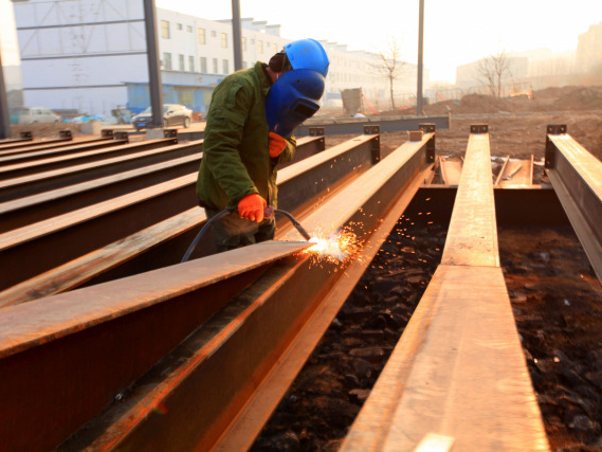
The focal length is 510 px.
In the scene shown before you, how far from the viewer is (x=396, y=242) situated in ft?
17.6

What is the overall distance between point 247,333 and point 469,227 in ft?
5.88

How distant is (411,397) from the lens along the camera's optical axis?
1.35 metres

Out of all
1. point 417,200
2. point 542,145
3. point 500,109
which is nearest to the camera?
point 417,200

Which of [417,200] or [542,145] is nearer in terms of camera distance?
[417,200]

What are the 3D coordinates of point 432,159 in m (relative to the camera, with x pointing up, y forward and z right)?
(0.95, 7.24, 1.87)

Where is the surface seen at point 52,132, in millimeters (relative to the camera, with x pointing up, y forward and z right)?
(3815, 20739, -10187)

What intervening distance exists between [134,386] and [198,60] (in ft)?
173

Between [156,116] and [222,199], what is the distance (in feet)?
32.2

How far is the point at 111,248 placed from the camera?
2832 mm

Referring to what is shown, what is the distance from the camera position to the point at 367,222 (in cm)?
380

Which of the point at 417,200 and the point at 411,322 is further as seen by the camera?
the point at 417,200

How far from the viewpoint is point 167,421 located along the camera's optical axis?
146 centimetres

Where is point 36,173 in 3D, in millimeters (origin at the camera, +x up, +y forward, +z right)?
(511, 4884, -2553)

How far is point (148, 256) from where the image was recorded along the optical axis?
2.85m

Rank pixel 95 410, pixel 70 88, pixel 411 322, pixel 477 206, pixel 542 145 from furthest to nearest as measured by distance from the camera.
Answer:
1. pixel 70 88
2. pixel 542 145
3. pixel 477 206
4. pixel 411 322
5. pixel 95 410

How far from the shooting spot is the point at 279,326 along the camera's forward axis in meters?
2.26

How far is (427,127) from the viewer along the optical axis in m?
7.53

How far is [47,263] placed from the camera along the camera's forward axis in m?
2.70

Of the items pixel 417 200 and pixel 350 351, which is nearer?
pixel 350 351

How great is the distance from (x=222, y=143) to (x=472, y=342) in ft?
5.15

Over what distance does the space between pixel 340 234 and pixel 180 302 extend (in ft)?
5.13

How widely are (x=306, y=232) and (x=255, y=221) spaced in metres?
0.34
